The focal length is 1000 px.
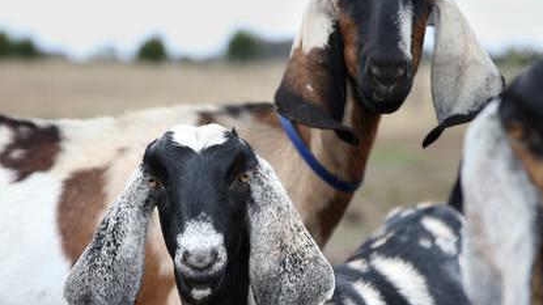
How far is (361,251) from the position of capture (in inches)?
213

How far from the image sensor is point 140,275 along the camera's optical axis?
3620mm

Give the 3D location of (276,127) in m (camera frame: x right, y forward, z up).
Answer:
(0.02, 4.68, 0.12)

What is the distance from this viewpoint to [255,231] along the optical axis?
3.58 m

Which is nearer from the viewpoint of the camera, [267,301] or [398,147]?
[267,301]

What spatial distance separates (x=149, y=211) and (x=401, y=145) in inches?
727

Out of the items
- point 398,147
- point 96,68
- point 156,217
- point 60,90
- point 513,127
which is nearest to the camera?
point 513,127

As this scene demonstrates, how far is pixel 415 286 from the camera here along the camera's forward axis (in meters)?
4.66

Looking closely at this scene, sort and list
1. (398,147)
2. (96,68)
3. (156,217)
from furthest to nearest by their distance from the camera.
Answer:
(96,68)
(398,147)
(156,217)

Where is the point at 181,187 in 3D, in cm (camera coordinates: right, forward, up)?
(-31, 347, -12)

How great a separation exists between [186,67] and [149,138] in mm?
38824

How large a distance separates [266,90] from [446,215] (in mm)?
27187

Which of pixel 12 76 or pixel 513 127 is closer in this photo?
pixel 513 127

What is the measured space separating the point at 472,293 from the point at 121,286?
1571mm

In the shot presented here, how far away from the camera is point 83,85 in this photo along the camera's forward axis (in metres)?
31.0

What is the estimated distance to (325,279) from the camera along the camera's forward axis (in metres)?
3.51

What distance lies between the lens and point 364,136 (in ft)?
14.2

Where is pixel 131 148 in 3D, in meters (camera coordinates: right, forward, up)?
(-0.67, 4.77, 0.02)

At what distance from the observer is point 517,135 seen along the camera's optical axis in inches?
89.9

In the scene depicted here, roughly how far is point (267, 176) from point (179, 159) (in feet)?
1.11

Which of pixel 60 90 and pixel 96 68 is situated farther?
pixel 96 68

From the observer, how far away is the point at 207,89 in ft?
111

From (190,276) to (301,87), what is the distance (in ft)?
3.82
